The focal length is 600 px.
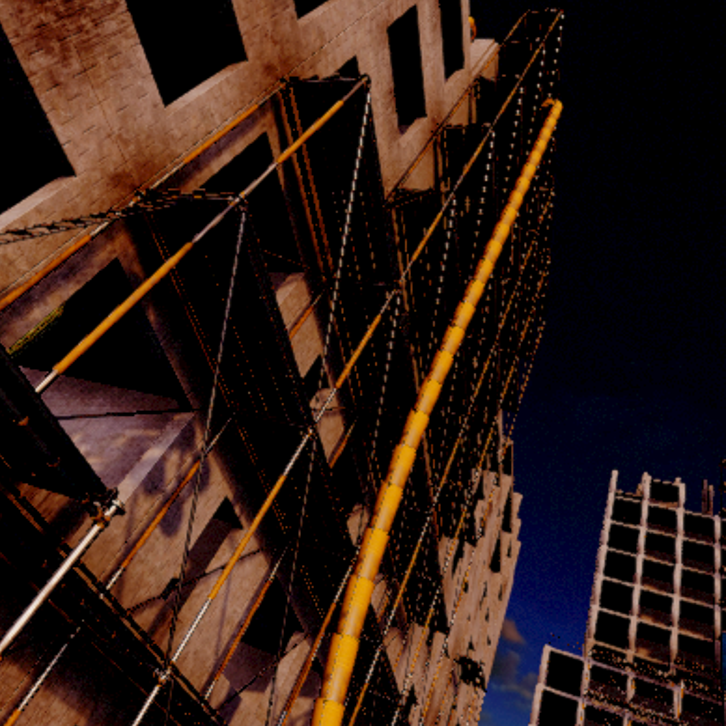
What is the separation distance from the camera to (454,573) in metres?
35.7

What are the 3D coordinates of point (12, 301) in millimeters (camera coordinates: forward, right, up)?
(6097, -3655, 637)

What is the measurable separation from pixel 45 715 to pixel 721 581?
249 feet

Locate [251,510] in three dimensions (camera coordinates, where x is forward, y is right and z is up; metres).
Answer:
(11.53, -2.21, -2.88)

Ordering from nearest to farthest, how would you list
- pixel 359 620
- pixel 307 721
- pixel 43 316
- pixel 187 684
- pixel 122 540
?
pixel 43 316
pixel 187 684
pixel 122 540
pixel 359 620
pixel 307 721

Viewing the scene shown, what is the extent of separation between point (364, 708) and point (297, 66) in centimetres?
1948

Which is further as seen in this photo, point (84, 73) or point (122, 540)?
point (122, 540)

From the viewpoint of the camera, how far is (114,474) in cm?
932

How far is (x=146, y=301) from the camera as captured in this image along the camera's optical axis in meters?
8.21

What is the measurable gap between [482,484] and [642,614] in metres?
49.9

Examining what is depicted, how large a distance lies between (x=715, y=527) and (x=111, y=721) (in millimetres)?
80709

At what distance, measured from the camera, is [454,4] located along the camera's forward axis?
18.9 meters

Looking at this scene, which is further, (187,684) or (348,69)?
(348,69)

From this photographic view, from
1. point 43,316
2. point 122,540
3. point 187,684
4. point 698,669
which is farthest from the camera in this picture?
point 698,669

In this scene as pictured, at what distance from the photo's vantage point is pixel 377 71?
14.0 meters

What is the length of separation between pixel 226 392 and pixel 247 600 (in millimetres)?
4749

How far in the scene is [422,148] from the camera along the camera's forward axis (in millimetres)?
17440

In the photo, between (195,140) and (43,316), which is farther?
(195,140)

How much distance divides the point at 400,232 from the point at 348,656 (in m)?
10.7

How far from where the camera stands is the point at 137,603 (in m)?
8.88

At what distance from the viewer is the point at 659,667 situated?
209 feet

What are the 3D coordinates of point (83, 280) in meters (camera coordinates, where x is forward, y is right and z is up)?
(7.19, -3.43, 1.00)

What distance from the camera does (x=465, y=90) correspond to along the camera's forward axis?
20457 mm
